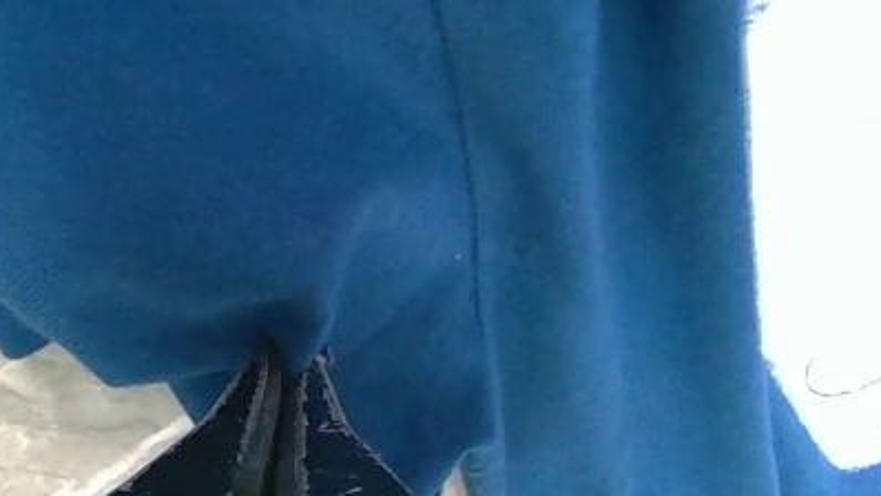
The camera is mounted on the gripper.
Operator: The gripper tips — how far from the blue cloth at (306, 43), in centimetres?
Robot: 6 centimeters.
